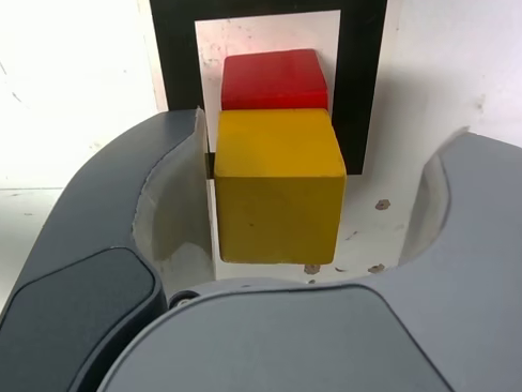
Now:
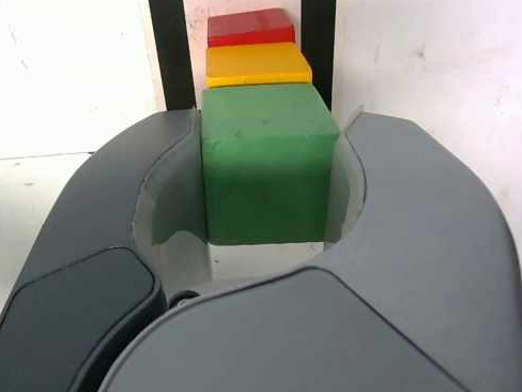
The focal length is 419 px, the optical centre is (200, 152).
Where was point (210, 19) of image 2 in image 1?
[227, 59]
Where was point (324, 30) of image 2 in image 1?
[363, 75]
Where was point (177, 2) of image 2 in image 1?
[189, 38]
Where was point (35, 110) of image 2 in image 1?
[31, 144]
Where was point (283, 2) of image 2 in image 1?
[317, 42]
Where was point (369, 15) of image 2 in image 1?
[420, 60]
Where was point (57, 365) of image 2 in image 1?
on the gripper
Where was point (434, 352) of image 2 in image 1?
on the gripper
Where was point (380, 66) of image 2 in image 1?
[427, 117]
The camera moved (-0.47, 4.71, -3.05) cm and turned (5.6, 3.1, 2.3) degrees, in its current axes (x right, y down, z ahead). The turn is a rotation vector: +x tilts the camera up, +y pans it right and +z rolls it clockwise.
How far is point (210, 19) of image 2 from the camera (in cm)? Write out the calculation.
Match in image 1: (227, 59)
Lens distortion: small
With the camera's turn undone = (227, 59) rotated by (-5.6, -3.1, -2.3) degrees = (201, 101)
Shift in y = 101 − 19 = 82 px
Pixels from centre = 101 − 152 = -51 px
Depth = (focal length × move down − pixels from centre × move ahead) / shift = (419 × 4.71 − (-51) × (-3.05)) / 82 = (1973.49 − 155.55) / 82 = 1817.94 / 82 = 22.2 cm
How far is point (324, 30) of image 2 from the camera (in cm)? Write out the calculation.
Match in image 1: (363, 75)
Lens distortion: small
With the camera's turn undone = (363, 75) rotated by (-5.6, -3.1, -2.3) degrees = (333, 112)
Shift in y = 112 − 30 = 82 px
Pixels from centre = 112 − 152 = -40 px
Depth = (focal length × move down − pixels from centre × move ahead) / shift = (419 × 4.71 − (-40) × (-3.05)) / 82 = (1973.49 − 122) / 82 = 1851.49 / 82 = 22.6 cm
